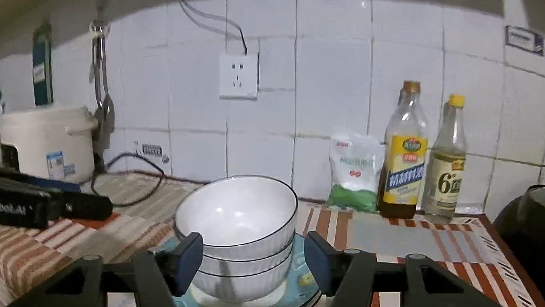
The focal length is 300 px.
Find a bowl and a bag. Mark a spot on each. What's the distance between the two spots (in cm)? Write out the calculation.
Bowl: at (244, 288), depth ≈ 25.4 cm
Bag: at (357, 155), depth ≈ 55.7 cm
Gap across the image ≈ 25.3 cm
Depth gap = 55.7 - 25.4 = 30.3 cm
Straight-line distance = sqrt(gap across the image^2 + depth gap^2) = sqrt(25.3^2 + 30.3^2) = 39.5 cm
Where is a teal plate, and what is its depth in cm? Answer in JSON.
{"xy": [299, 288], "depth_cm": 29.1}
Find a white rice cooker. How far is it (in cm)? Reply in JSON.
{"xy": [50, 137], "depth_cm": 55.9}
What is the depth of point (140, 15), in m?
0.63
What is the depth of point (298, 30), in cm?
53.8
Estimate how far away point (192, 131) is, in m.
0.68
